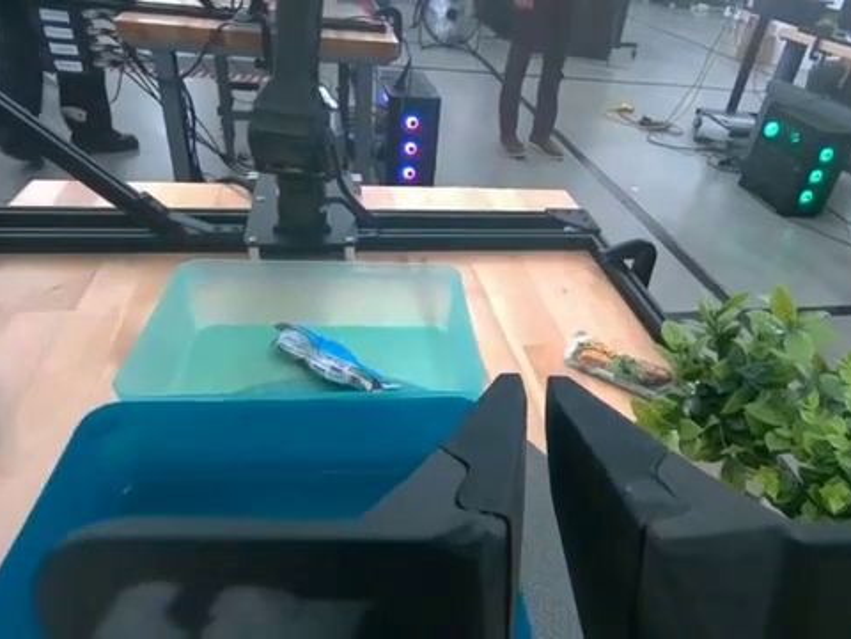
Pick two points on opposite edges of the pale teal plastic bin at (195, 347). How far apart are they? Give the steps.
True size ≈ 25.2 cm
Edges: (146, 328), (472, 328)
Apparent size = 472 − 146 = 326 px
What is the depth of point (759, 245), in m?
2.903
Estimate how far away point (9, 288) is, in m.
0.558
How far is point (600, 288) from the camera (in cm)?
69.0
